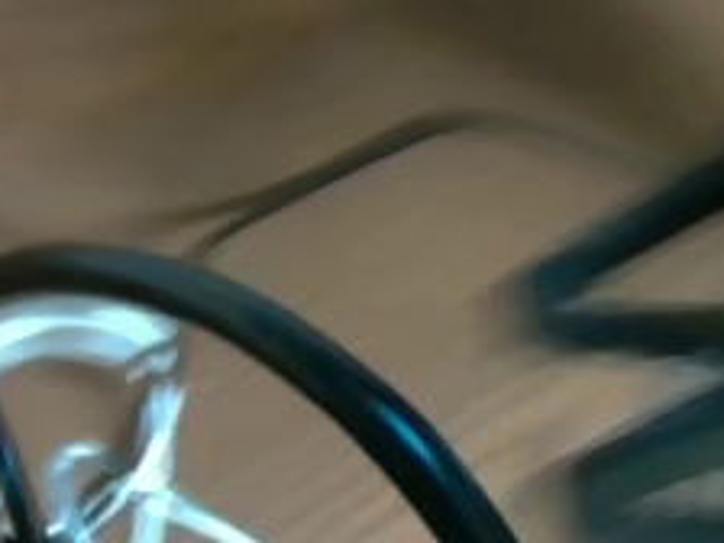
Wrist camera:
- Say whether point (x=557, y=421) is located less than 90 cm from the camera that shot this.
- Yes
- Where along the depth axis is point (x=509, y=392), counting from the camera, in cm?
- 41.8 cm
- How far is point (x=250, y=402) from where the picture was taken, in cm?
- 36.5 cm
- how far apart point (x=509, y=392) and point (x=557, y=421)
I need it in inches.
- 1.0 in
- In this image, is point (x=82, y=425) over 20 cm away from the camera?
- Yes
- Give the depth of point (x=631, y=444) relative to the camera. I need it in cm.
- 15.1 cm
